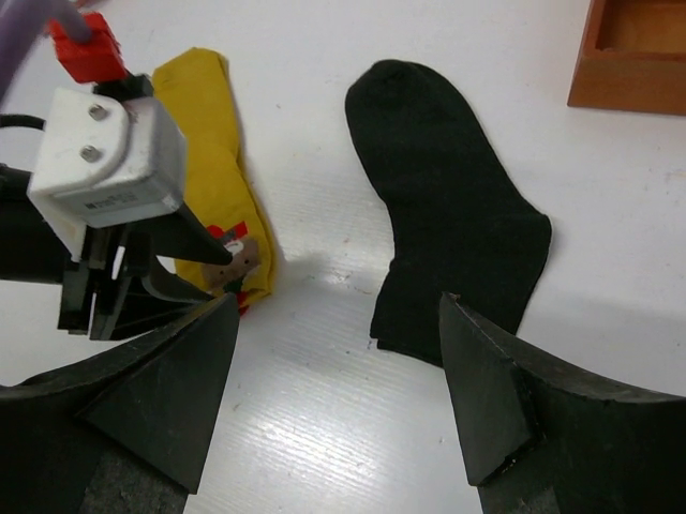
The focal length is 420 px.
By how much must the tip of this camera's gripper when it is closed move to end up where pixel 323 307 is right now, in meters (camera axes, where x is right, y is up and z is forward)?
(-0.016, -0.020, 0.158)

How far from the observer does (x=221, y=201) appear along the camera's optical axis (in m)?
0.349

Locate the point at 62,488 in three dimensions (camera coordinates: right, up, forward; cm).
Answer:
(-4.5, -3.6, 6.5)

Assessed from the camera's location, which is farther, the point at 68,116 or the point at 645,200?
the point at 645,200

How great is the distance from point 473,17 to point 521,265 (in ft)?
0.707

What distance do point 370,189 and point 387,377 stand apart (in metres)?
0.140

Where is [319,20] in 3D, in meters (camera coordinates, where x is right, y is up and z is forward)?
(-0.030, 0.220, 0.393)

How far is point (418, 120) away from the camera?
321 mm

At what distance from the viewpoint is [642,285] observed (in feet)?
0.824

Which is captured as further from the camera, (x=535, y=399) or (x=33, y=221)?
(x=33, y=221)

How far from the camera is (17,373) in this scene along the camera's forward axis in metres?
0.376

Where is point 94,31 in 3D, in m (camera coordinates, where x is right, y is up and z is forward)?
(-0.090, 0.079, 0.147)

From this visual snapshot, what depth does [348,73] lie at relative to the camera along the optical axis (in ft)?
1.195

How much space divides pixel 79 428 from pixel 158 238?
23.2cm

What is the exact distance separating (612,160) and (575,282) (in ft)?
0.290

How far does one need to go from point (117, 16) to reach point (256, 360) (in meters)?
0.452

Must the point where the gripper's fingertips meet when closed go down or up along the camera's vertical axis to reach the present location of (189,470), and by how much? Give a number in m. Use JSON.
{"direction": "down", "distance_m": 0.037}

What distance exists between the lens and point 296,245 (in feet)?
1.080

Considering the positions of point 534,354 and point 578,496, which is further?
point 534,354

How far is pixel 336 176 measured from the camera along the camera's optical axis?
0.337 metres

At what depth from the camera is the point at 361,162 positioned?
12.98 inches

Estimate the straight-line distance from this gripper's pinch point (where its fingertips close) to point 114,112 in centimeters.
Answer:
10.8

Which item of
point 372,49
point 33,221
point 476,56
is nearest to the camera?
point 33,221

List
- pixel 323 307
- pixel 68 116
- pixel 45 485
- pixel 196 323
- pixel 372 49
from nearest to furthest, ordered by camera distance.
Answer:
1. pixel 45 485
2. pixel 196 323
3. pixel 68 116
4. pixel 323 307
5. pixel 372 49

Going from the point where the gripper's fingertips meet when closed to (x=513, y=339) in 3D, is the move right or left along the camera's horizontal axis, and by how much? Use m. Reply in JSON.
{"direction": "right", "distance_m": 0.045}

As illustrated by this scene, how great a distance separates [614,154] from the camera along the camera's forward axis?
0.913ft

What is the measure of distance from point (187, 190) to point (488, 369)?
332mm
